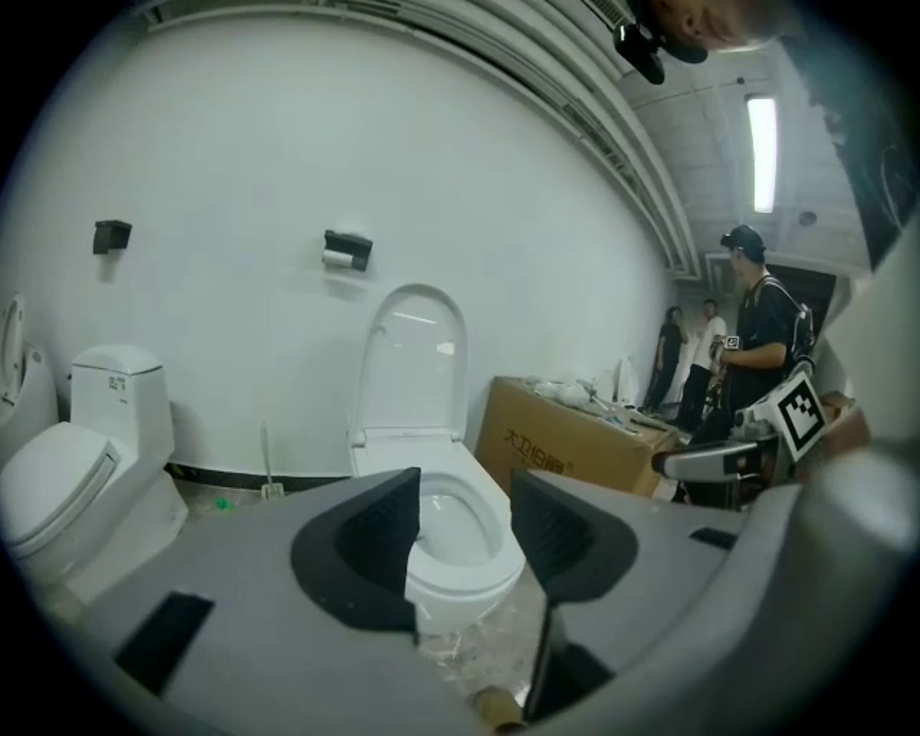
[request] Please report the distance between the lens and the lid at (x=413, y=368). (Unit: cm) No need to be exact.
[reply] Depth: 71 cm.
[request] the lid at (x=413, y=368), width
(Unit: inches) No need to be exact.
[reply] Best guess: 14 in.
